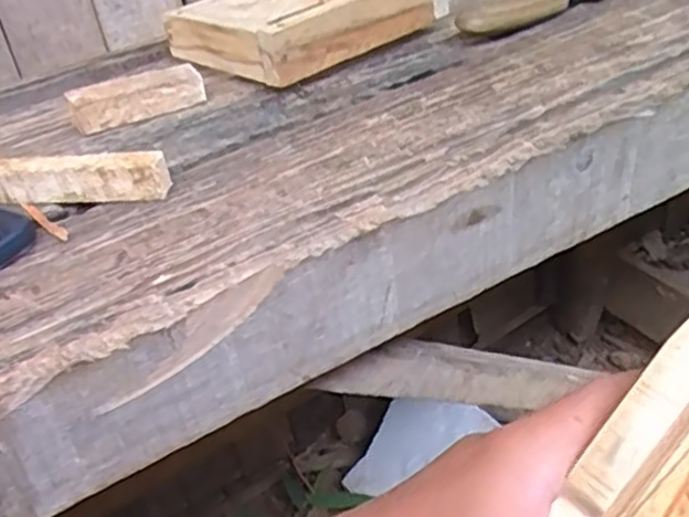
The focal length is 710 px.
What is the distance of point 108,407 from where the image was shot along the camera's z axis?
30.6 cm

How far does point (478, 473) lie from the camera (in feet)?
0.725

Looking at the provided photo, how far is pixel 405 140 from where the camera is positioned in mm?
380

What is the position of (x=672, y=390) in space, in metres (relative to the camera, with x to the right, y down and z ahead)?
(0.099, 0.040, 0.220)

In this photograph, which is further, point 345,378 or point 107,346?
point 345,378

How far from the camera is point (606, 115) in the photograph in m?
0.386

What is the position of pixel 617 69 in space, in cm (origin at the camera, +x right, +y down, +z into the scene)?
(15.9, -11.0, 42.1)

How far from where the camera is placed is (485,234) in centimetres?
37.9

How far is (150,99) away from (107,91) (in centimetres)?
2.9

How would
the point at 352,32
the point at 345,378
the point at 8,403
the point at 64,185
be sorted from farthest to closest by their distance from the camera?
1. the point at 352,32
2. the point at 345,378
3. the point at 64,185
4. the point at 8,403

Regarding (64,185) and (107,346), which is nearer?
(107,346)

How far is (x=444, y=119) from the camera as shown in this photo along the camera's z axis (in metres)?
0.392

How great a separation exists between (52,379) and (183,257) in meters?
0.078

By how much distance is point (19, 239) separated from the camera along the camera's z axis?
0.339 metres

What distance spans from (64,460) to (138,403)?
0.128ft

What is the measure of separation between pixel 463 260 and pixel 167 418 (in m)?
0.171

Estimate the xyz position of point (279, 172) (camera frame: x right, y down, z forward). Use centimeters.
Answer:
(-3.4, -4.5, 37.2)

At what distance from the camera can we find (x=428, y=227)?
0.355 metres

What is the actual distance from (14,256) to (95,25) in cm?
36.6

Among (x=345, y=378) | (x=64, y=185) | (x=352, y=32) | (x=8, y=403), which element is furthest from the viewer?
(x=352, y=32)

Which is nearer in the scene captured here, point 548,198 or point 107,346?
point 107,346

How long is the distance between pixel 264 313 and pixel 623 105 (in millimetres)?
226

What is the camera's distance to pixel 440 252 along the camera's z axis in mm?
370
